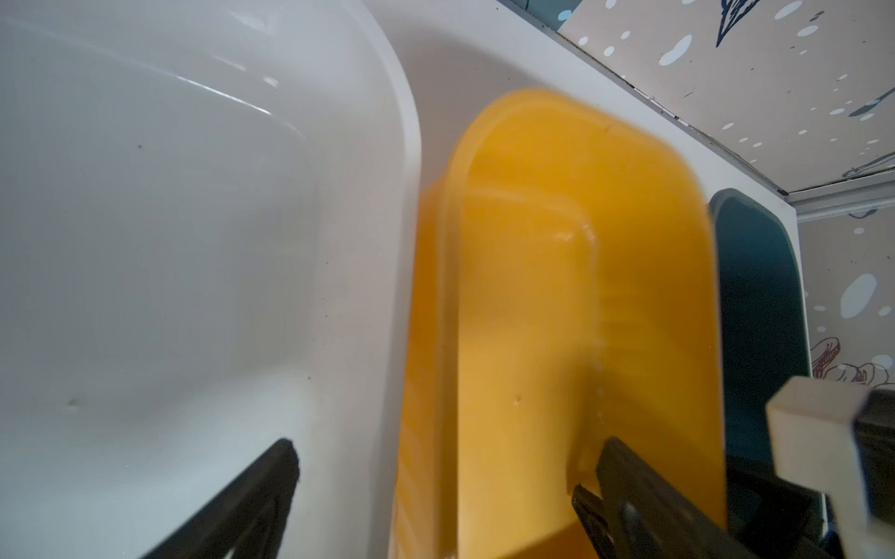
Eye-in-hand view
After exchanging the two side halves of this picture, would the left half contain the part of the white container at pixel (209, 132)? No
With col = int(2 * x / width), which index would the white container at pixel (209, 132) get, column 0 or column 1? Column 0
